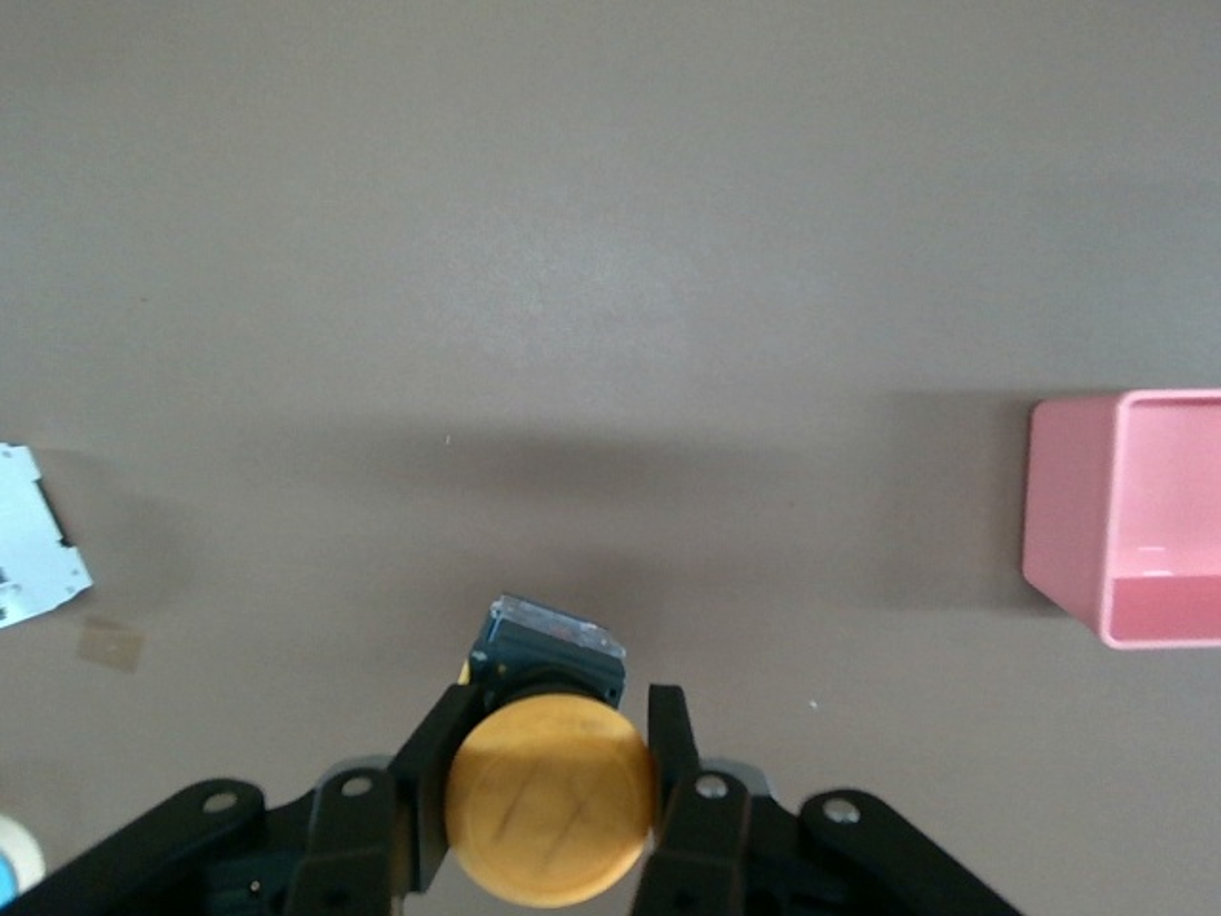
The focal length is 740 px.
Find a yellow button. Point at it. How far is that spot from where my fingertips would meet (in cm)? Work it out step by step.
Where the fingertips would meet: at (566, 729), depth ≈ 16.4 cm
Yellow button: at (548, 792), depth ≈ 12.8 cm
Ahead = object depth - fingertip depth = 12.8 - 16.4 = -3.6 cm
Right of the fingertips ≈ -0.1 cm
Down from the fingertips ≈ -0.2 cm
Total distance = √(ahead² + right² + down²) = √((-3.6)² + (-0.1)² + (-0.2)²) = 3.6 cm
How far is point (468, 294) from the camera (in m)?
0.34
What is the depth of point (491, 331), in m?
0.35
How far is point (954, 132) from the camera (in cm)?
34.6
